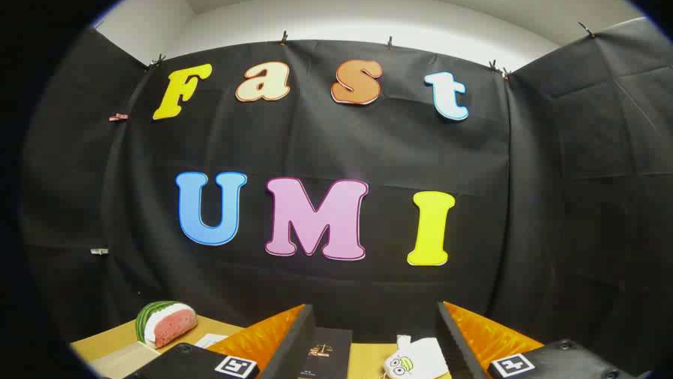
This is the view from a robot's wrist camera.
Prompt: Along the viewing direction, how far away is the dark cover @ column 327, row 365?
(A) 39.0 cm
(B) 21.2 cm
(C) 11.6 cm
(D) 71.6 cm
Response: (A)

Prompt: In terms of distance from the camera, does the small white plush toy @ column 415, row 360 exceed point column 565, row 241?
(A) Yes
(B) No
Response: (B)

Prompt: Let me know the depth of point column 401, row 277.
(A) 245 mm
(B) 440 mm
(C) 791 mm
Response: (C)

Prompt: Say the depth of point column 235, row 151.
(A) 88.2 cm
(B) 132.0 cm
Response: (A)

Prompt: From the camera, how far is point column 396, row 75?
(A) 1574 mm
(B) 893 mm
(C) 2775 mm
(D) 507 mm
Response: (B)

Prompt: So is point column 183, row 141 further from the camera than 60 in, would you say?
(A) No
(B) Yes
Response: (A)

